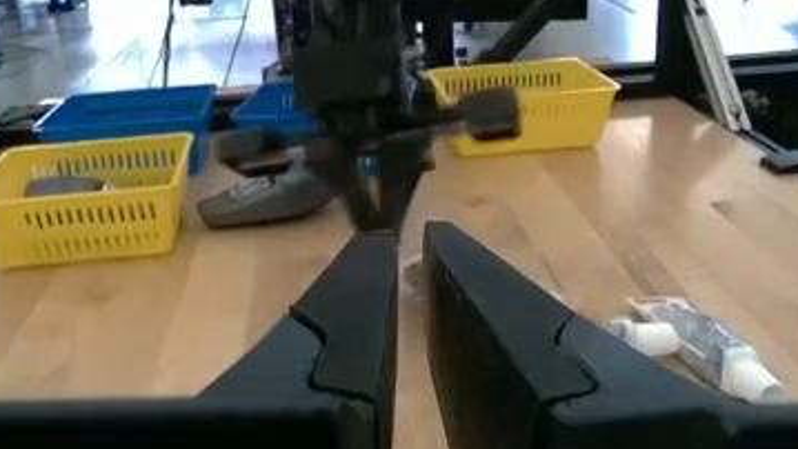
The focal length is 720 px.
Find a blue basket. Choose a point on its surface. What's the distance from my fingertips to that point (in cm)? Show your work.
Where the fingertips would meet: at (402, 248), depth ≈ 11.0 cm
Blue basket: at (118, 114), depth ≈ 69.9 cm
Forward = object depth - fingertip depth = 69.9 - 11.0 = 58.9 cm
Right of the fingertips ≈ -22.0 cm
Down from the fingertips ≈ -2.7 cm
Straight-line distance = √(forward² + right² + down²) = √(58.9² + (-22.0)² + (-2.7)²) = 62.9 cm
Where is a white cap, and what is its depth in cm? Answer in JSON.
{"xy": [752, 383], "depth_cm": 31.8}
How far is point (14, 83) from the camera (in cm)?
348.8
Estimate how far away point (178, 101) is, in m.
0.708
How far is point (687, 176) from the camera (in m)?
0.566
